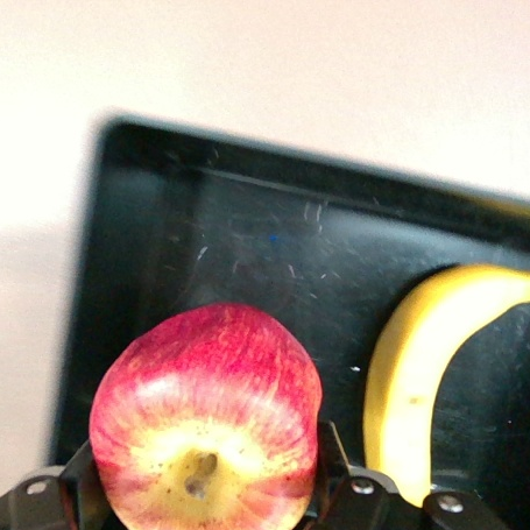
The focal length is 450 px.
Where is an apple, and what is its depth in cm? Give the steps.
Location: (206, 437)
Opposite edges: (90, 431), (316, 431)
Span in pixels = 316 - 90 = 226 px
Real span ≈ 6.3 cm
Depth = focal length × real span / span in pixels = 450 × 6.3 / 226 = 12.5 cm
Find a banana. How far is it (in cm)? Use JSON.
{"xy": [415, 373], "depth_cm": 25.8}
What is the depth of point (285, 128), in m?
0.285
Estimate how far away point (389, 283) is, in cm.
29.3
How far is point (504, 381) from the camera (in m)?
0.294
